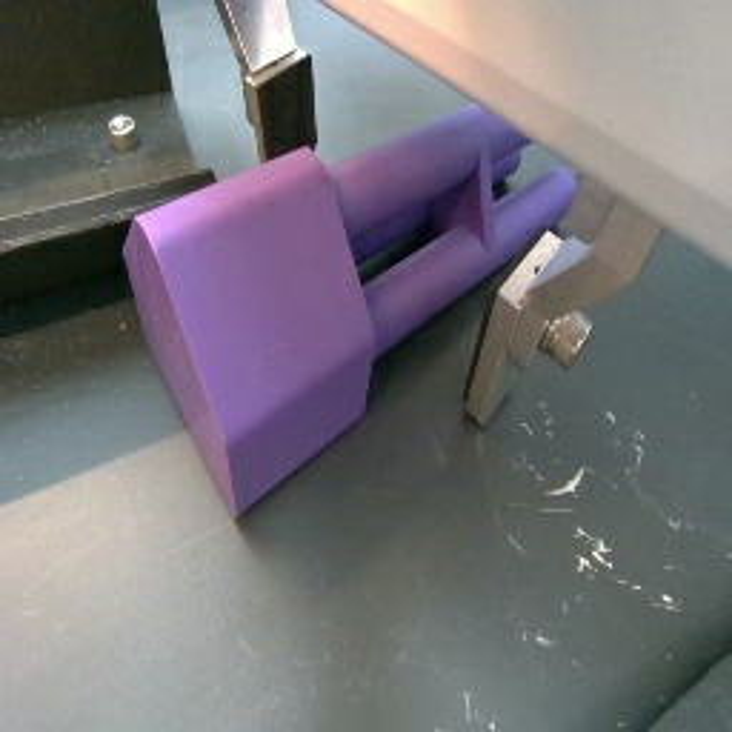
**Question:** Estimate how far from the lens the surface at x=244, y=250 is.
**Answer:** 9.0 centimetres

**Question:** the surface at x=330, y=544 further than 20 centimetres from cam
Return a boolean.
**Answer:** false

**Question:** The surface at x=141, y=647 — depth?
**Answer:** 9.6 centimetres

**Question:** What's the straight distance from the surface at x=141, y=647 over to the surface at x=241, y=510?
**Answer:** 3.0 centimetres

